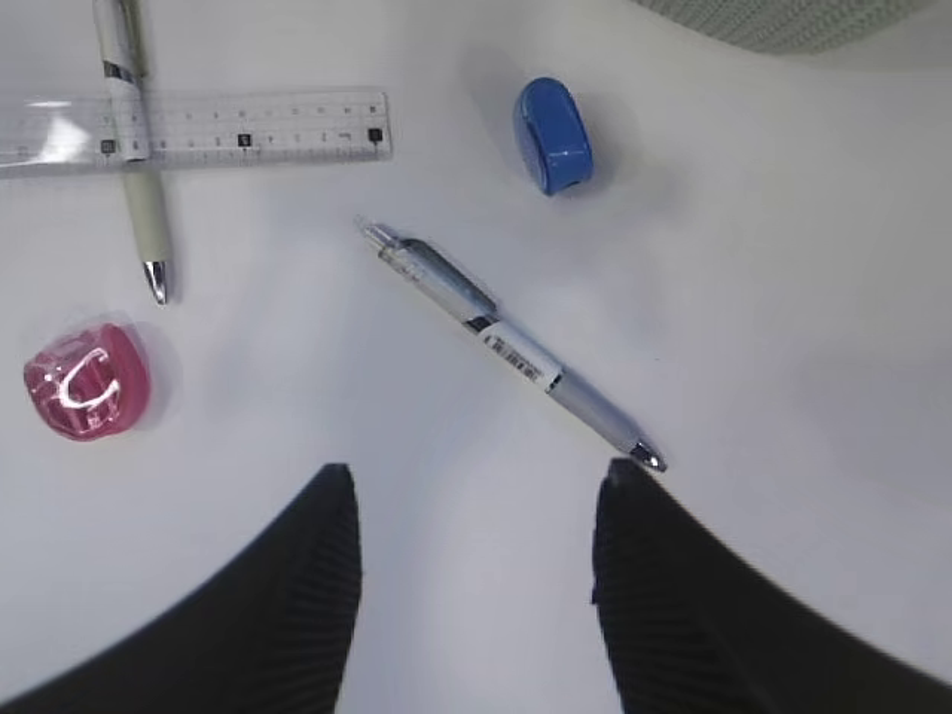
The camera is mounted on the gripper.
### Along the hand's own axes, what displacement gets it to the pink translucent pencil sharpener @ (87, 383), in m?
left 0.139, down 0.057, forward 0.142

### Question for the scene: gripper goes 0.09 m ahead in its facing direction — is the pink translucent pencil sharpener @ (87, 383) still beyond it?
Yes.

